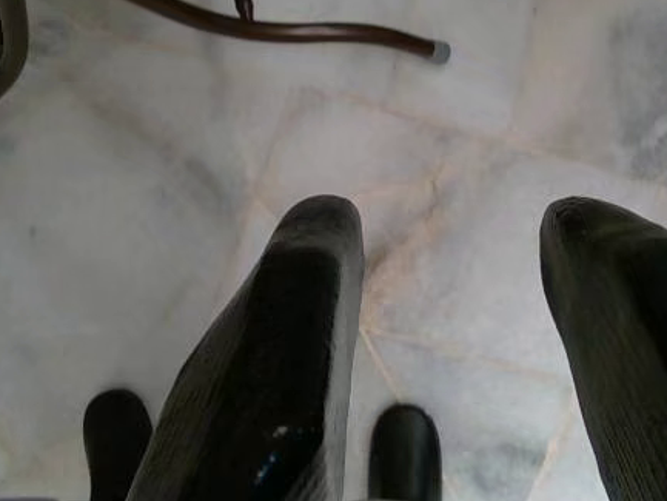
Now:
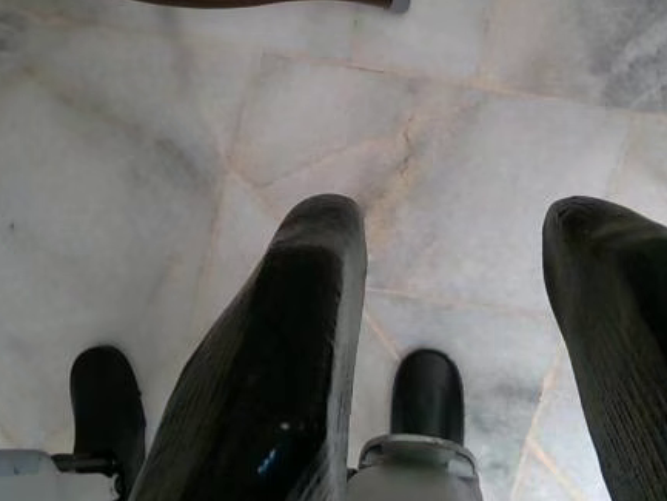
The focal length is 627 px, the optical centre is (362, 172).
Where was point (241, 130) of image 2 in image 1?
[271, 160]
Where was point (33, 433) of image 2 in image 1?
[30, 442]
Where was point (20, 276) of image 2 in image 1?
[35, 281]
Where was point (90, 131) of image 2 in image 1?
[121, 145]
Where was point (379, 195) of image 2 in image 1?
[401, 240]
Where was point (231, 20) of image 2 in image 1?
[273, 52]
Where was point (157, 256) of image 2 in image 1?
[174, 276]
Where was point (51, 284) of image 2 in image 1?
[65, 292]
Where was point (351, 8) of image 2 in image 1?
[392, 53]
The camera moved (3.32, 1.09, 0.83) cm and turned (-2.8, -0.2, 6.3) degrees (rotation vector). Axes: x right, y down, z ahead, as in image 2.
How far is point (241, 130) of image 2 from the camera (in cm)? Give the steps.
Match in image 1: (271, 160)
Lens distortion: small
Corrected for the turn = (271, 160) rotated by (2.8, 0.2, -6.3) degrees = (271, 139)
Shift in x = 271 - 241 = 30 px
Pixels from centre = 271 - 362 = -91 px
Depth = (focal length × move right - pixels from centre × move ahead) / shift = (627 × 3.32 - (-91) × 0.83) / 30 = (2081.64 - (-75.53)) / 30 = 2157.17 / 30 = 71.9 cm
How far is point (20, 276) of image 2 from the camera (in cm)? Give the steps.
Match in image 1: (35, 281)
Lens distortion: small
Corrected for the turn = (35, 281) rotated by (2.8, 0.2, -6.3) degrees = (53, 284)
Shift in x = 53 - 20 = 33 px
Pixels from centre = 53 - 362 = -309 px
Depth = (focal length × move right - pixels from centre × move ahead) / shift = (627 × 3.32 - (-309) × 0.83) / 33 = (2081.64 - (-256.47)) / 33 = 2338.11 / 33 = 70.9 cm
